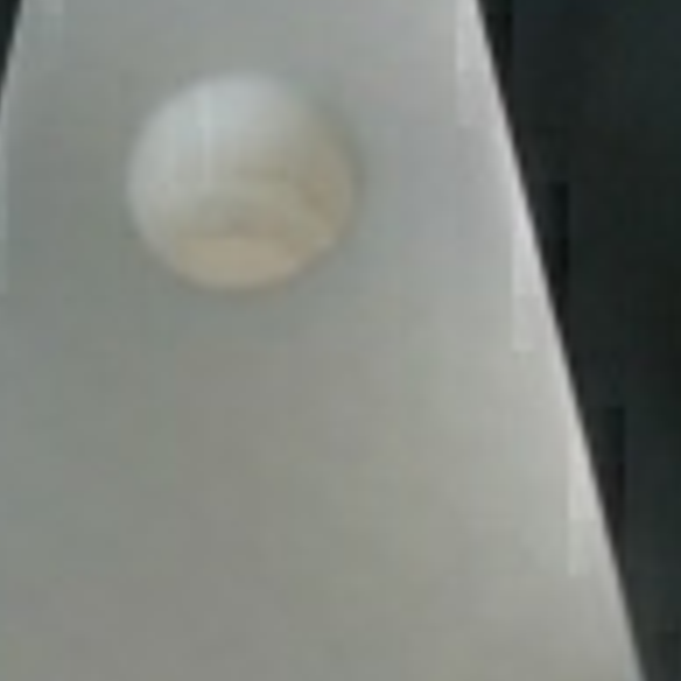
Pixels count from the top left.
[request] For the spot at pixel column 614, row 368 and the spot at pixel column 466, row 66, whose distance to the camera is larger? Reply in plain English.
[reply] The spot at pixel column 614, row 368, it's more distant.
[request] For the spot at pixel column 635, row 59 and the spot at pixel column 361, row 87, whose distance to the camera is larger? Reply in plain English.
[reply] The spot at pixel column 635, row 59, it's more distant.
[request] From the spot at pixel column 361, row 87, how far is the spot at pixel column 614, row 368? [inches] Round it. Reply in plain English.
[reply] approx 5 inches
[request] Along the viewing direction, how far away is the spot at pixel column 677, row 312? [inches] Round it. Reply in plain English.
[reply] I'd say 8 inches.
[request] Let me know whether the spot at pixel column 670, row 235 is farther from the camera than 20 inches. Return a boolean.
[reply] false
